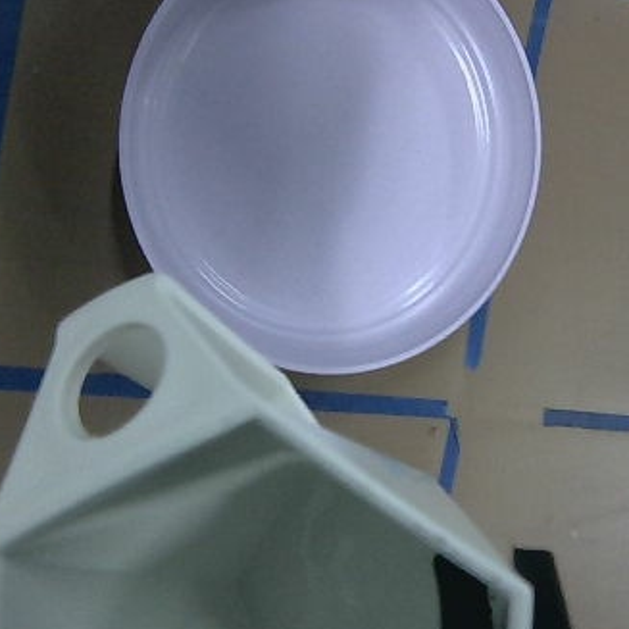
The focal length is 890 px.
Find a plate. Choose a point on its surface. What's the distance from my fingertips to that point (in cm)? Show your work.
Where the fingertips would meet: at (504, 596), depth ≈ 16.0 cm
Plate: at (329, 139), depth ≈ 40.6 cm
Ahead = object depth - fingertip depth = 40.6 - 16.0 = 24.6 cm
Right of the fingertips ≈ -6.2 cm
Down from the fingertips ≈ -11.9 cm
Straight-line distance = sqrt(ahead^2 + right^2 + down^2) = sqrt(24.6^2 + (-6.2)^2 + (-11.9)^2) = 28.0 cm
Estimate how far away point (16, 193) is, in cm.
34.9
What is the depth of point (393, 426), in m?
0.453
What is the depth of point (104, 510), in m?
0.169
